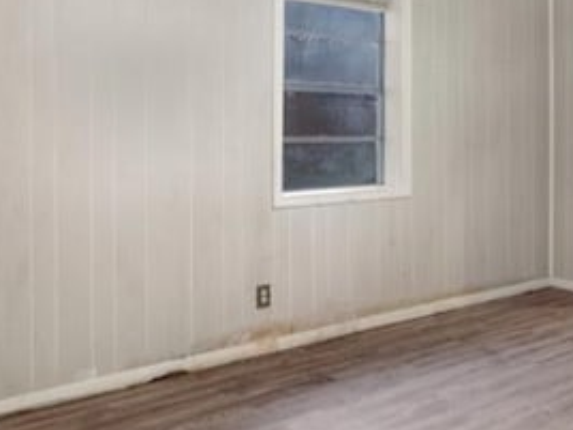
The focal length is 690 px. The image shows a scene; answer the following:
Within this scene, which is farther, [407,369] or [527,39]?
[527,39]

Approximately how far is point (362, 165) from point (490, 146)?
1.11 metres

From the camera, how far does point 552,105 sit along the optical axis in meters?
5.34

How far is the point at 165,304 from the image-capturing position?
388 cm

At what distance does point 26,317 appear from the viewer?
354 cm

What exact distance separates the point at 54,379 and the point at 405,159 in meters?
2.41

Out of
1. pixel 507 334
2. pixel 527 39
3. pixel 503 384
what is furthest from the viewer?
pixel 527 39

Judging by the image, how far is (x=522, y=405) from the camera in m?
3.15

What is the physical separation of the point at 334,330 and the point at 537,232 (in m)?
2.05

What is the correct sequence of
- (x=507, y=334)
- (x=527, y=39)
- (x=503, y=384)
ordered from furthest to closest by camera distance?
(x=527, y=39) → (x=507, y=334) → (x=503, y=384)

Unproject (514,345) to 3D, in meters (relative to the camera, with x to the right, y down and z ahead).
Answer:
(1.37, 0.79, 4.03)

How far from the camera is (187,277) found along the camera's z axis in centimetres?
393

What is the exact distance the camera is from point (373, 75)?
465 cm

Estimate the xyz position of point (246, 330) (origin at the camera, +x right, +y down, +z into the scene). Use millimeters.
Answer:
(-191, 649, 4142)

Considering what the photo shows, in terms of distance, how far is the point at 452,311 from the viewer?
16.1 feet

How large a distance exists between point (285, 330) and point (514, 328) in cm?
147

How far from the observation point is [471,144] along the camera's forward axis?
4960mm

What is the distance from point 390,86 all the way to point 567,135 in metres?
1.70

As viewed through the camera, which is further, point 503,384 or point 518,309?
point 518,309

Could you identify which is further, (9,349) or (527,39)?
(527,39)

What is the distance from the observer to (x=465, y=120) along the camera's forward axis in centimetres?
491

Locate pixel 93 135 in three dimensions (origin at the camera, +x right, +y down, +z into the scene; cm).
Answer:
(-90, -40, 361)

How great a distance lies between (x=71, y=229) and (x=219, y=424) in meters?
1.18
